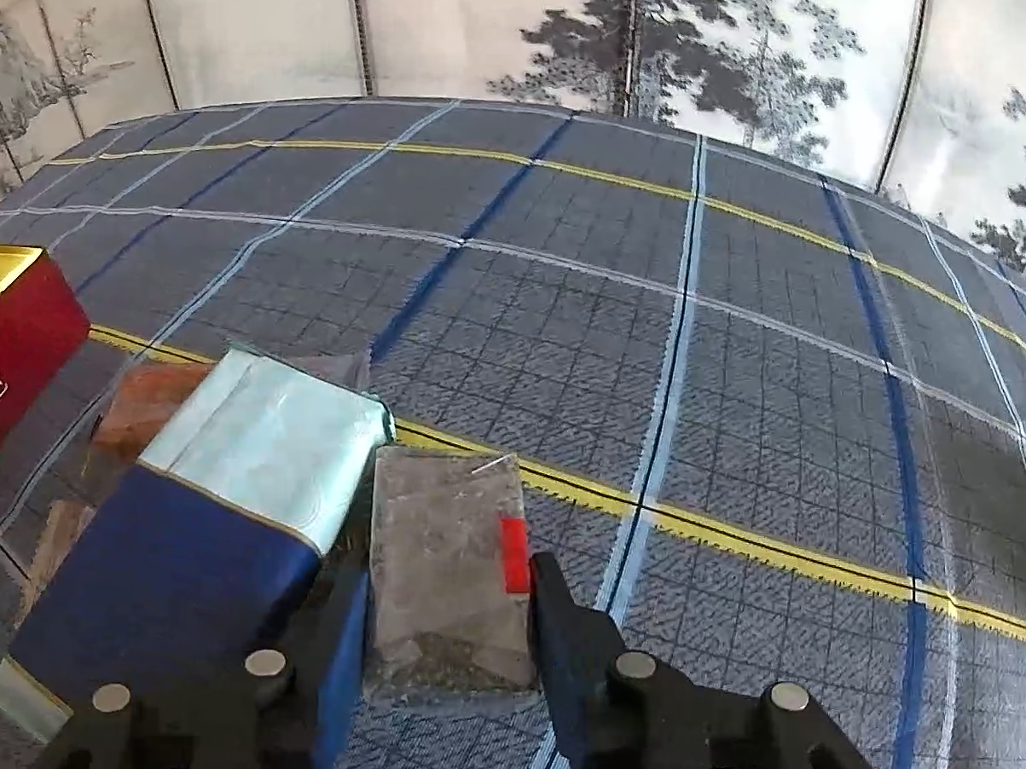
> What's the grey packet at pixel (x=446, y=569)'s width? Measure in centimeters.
3.3
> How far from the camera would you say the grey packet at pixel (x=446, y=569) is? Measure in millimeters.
106
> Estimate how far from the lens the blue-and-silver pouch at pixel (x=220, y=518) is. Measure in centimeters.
10.5
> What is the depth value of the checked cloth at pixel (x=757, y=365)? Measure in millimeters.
175
